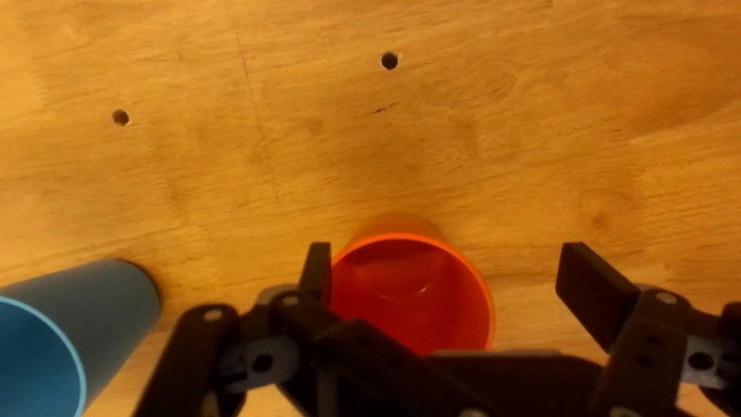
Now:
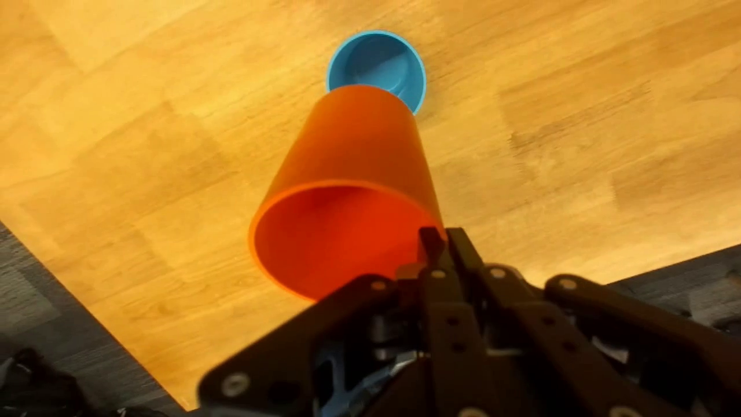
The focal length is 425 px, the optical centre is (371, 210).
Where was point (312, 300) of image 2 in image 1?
moved
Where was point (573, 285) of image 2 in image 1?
on the gripper
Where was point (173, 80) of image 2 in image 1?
out of view
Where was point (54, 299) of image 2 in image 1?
out of view
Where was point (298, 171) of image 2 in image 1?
moved
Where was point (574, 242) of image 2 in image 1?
out of view
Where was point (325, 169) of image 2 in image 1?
moved
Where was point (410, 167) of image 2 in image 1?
moved
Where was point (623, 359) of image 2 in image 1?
on the gripper
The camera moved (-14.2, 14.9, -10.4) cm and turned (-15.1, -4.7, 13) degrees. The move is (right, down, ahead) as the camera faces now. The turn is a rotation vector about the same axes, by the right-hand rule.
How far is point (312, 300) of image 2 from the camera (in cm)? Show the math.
In image 1: it moved, so can't triangulate
Depth by eye: about 18.7 cm
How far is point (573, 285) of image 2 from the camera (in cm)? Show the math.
In image 1: it moves with the camera, so can't triangulate
Depth by eye: about 11.9 cm
